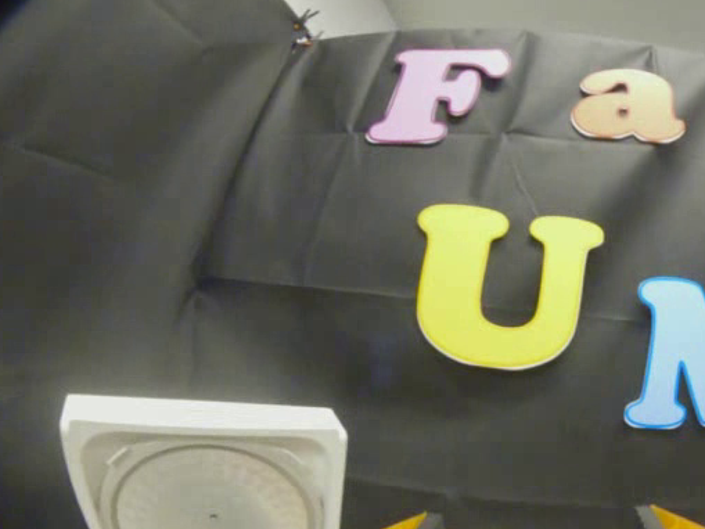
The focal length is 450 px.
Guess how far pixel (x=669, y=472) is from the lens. From the viewpoint of this photo, pixel (x=669, y=472) is 53.2 cm away.
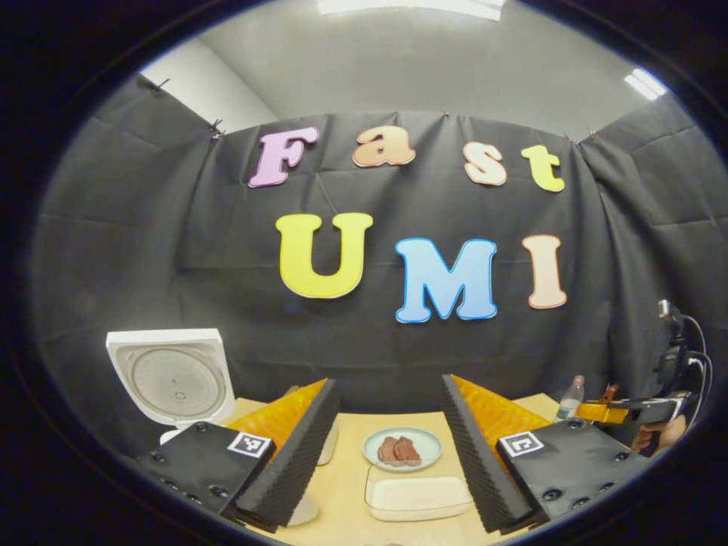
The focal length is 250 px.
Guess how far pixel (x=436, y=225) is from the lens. From the viewpoint of this photo, pixel (x=436, y=225) is 83.1 cm away.
